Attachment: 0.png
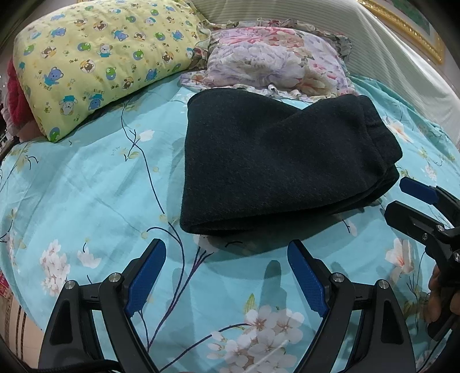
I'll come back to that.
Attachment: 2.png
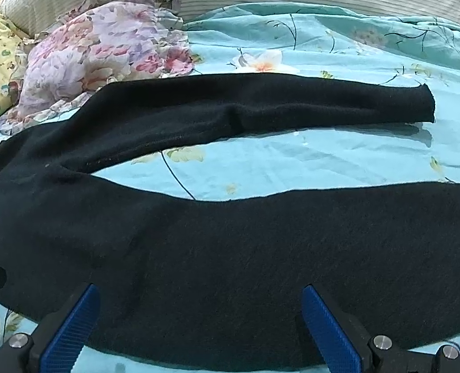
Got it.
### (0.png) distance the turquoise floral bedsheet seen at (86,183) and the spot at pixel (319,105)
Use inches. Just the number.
11.0

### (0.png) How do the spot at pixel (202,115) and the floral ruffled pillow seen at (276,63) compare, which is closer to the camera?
spot at pixel (202,115)

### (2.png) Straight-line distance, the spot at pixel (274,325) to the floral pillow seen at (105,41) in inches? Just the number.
21.2

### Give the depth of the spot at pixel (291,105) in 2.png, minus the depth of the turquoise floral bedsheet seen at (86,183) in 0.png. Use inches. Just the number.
3.7

